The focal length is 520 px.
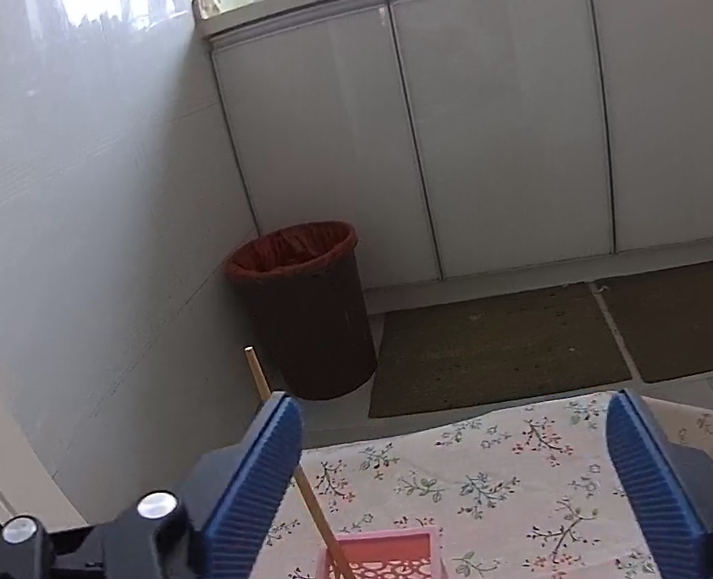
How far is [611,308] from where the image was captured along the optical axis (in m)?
1.041

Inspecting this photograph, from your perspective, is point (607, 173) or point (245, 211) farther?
point (245, 211)

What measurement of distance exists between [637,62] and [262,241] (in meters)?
0.868

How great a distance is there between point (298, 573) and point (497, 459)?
20.4 centimetres

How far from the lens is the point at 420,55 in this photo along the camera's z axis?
3.141ft

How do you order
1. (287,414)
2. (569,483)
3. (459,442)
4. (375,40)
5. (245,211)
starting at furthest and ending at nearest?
(245,211)
(375,40)
(459,442)
(569,483)
(287,414)

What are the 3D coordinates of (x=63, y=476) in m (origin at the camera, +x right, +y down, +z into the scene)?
(-0.374, 0.229, 0.548)

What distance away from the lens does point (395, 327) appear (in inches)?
48.00

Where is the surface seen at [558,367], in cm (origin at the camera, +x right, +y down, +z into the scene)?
(37.9, 15.2, 93.4)

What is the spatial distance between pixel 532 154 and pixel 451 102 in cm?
20.0

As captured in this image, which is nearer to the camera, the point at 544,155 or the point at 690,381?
the point at 690,381

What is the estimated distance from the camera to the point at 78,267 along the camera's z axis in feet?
2.113

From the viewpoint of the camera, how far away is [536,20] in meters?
0.878

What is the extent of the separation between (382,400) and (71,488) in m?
0.610

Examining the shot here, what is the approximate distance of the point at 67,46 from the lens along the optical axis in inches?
24.21

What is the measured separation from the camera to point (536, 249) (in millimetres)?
1117

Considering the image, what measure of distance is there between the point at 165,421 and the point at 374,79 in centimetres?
74.7

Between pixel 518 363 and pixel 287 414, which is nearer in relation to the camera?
pixel 287 414

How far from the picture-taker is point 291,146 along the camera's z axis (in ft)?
3.602

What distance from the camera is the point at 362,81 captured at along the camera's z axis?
1.004 meters

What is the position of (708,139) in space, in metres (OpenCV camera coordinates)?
(0.748, -0.327, 0.908)

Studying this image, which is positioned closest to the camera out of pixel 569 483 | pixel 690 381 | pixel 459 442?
pixel 569 483

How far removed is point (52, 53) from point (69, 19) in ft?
0.231
